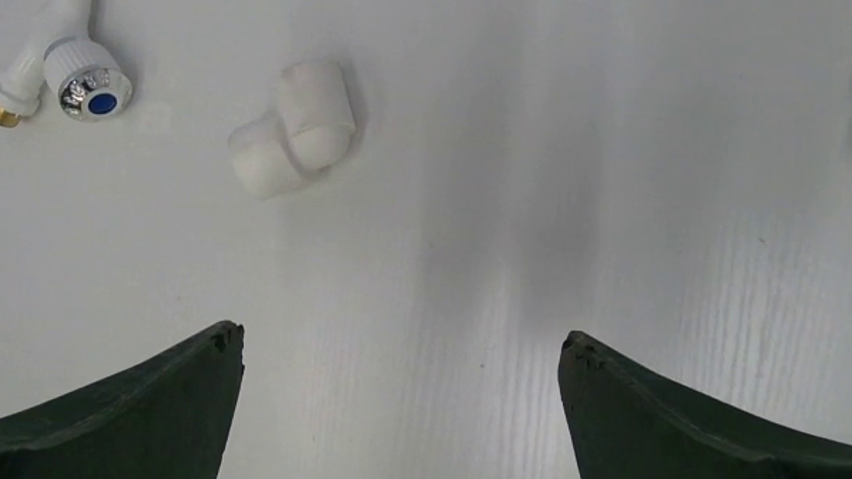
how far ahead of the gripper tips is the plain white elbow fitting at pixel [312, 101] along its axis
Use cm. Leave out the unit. 13.8
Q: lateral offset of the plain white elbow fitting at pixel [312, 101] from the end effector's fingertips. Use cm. 4.1 left
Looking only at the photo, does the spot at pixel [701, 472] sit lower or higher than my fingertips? lower
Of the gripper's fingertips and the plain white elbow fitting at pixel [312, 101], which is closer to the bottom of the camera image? the gripper's fingertips
